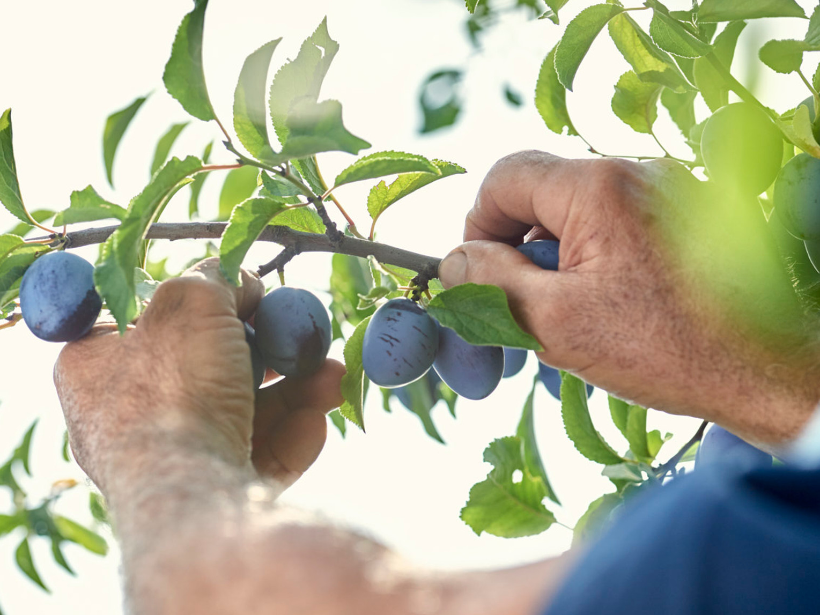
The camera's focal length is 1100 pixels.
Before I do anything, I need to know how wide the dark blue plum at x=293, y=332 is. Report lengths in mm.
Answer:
That'd be about 35 mm.
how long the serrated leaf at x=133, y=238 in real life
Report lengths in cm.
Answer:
6.5 cm end to end.
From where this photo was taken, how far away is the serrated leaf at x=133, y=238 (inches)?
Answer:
Approximately 17.4 in.
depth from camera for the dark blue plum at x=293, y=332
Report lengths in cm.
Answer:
It's roughly 51.7 cm from the lens.
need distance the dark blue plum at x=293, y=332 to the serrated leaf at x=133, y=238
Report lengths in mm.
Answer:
~106 mm
